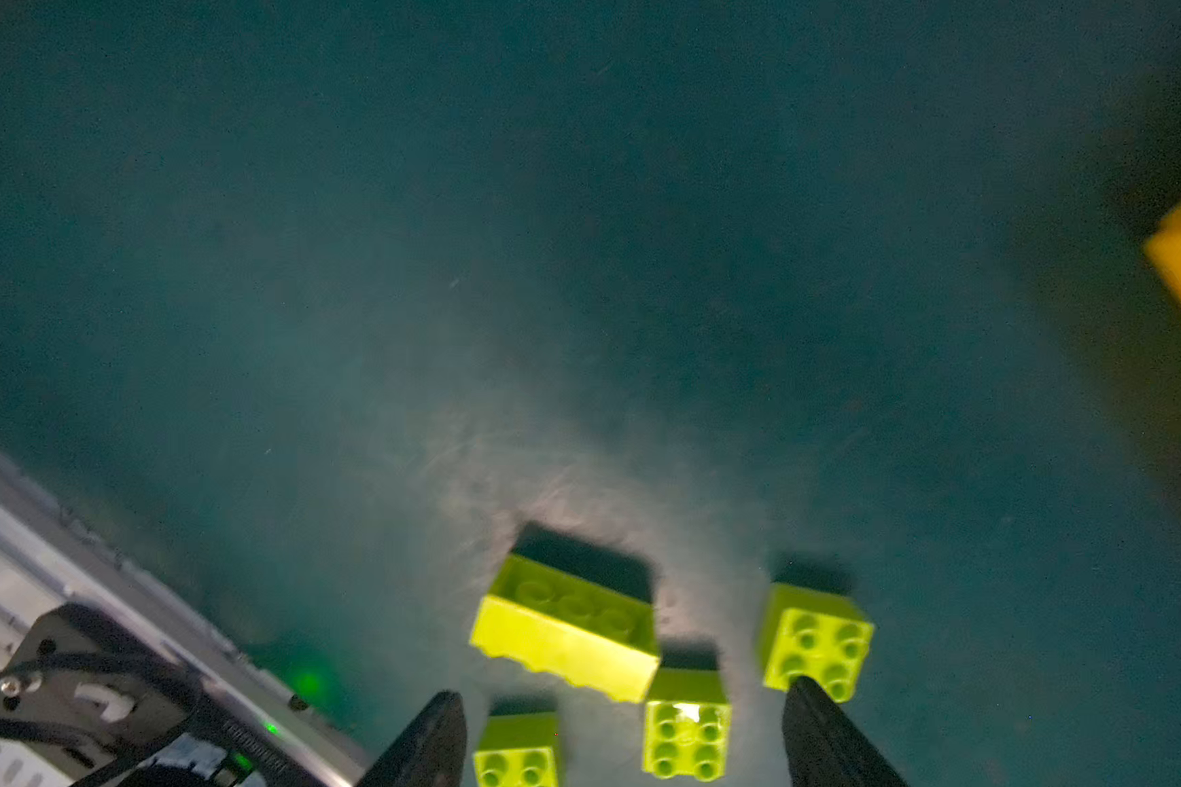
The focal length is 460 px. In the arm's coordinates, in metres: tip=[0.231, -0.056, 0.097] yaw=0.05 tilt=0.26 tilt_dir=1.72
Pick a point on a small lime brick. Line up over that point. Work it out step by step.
Small lime brick: at (688, 712)
Going straight down, the gripper lands at: (617, 523)
Error right in the picture: about 0.027 m
Error up in the picture: about -0.065 m
Picture right, in the arm's axes = (cos(yaw), sin(yaw)) = (cos(0.05), sin(0.05)) = (0.999, 0.050)
Picture up, in the arm's axes = (-sin(yaw), cos(yaw)) = (-0.050, 0.999)
Move = error right * picture right + error up * picture up = 0.027 * (0.999, 0.050) + (-0.065) * (-0.050, 0.999) = (0.030, -0.064) m
Target = tip + move = (0.231, -0.056) + (0.030, -0.064) = (0.261, -0.120) m
Length of the move = sqrt(0.030^2 + (-0.064)^2) = 0.071 m
Lined up before the move (within 0.02 m)? 0.071 >= 0.02, so no
